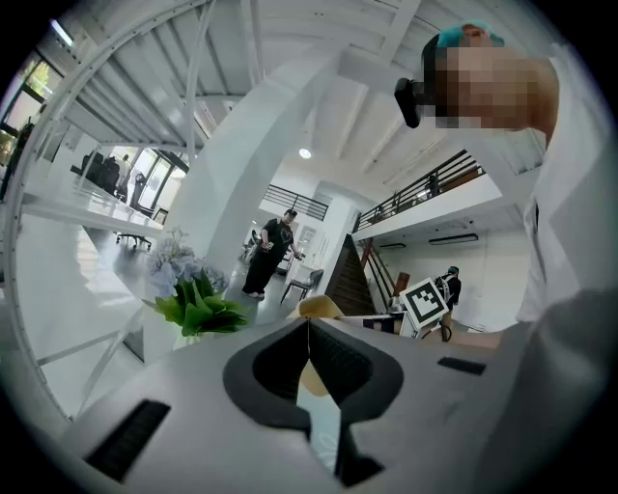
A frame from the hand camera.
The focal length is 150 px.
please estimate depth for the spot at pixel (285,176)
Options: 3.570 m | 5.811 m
5.811 m
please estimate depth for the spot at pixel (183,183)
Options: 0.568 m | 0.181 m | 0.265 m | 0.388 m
0.388 m
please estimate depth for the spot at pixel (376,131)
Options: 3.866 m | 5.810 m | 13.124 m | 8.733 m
3.866 m
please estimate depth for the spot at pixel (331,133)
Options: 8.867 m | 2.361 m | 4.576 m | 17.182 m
4.576 m
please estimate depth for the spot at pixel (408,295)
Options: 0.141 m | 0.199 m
0.199 m
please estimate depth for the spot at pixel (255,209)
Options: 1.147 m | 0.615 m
0.615 m
